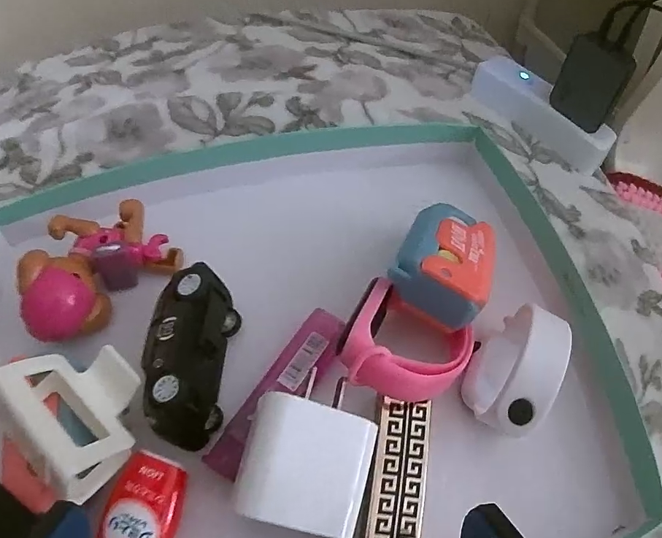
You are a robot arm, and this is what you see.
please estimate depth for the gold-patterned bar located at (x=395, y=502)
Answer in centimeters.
About 14.3 cm.
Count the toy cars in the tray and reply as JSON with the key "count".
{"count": 1}
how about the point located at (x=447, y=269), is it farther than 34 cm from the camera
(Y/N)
N.
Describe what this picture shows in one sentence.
A white tray with a teal rim sits on a floral-patterned cloth and holds small items including an upside-down black toy car, a pink-and-brown toy figure, a white charger plug, pink and white wristbands, and a gold bar with a black key pattern.
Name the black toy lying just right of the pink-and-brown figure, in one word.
Car
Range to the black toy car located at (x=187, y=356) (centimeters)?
About 15.8 cm.
